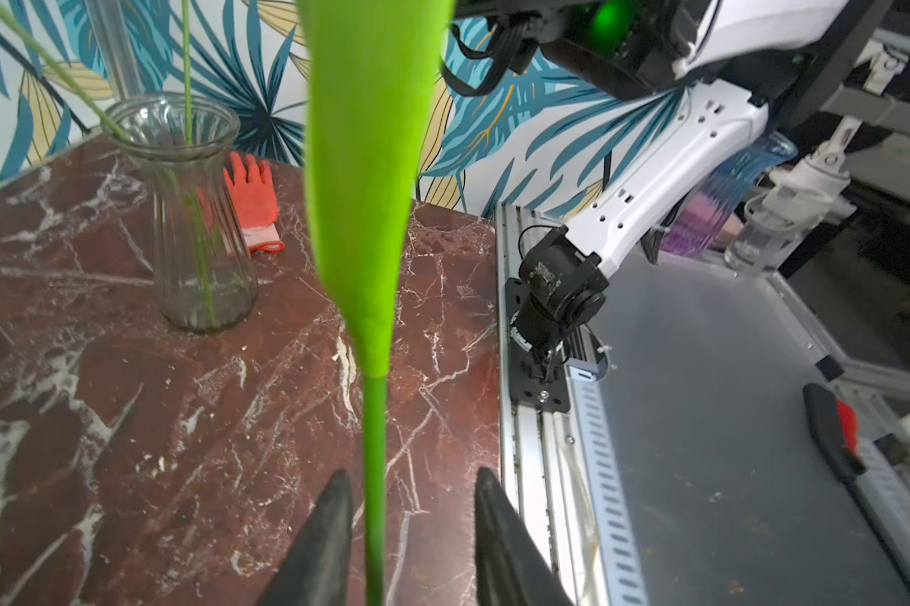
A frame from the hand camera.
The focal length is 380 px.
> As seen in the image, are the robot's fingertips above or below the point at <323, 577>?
above
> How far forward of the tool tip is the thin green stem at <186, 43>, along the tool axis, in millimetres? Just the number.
319
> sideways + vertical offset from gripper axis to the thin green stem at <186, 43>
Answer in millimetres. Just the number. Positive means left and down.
[+199, -105]
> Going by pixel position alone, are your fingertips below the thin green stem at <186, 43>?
yes
